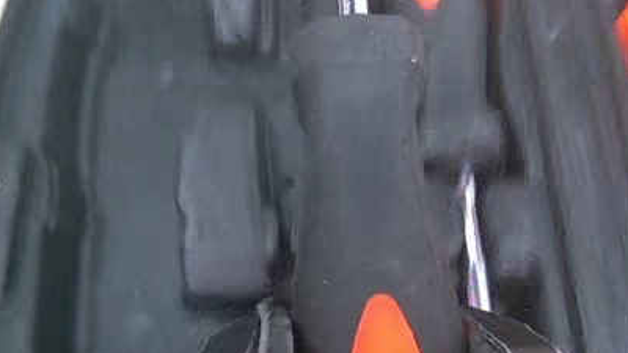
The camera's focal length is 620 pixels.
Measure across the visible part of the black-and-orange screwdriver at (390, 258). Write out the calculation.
Real size ≈ 2.3 cm
Edge pixels: (294, 262), (447, 257)
Apparent size = √((447 − 294)² + (262 − 257)²) = 153 px
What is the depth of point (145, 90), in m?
0.18
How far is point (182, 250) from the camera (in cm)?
14.8
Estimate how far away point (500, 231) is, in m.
0.14
